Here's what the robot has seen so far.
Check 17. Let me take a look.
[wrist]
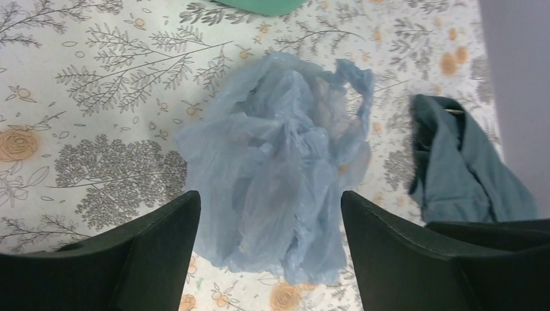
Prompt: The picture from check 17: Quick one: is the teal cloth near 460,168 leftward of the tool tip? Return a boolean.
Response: false

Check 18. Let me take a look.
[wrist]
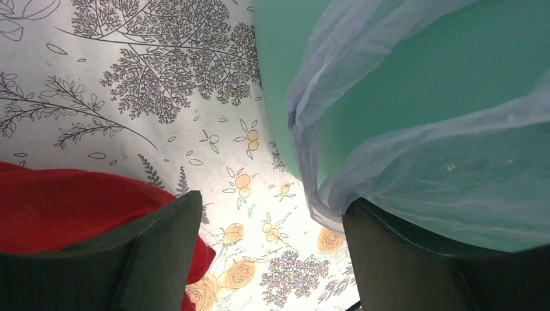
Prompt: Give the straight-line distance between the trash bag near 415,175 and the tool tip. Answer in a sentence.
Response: From the end effector fingertips to the trash bag near 415,175 it is 7.0cm.

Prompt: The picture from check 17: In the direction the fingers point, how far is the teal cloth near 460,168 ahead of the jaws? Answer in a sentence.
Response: The forward distance from the fingertips along the gripper's axis to the teal cloth near 460,168 is 17.4cm.

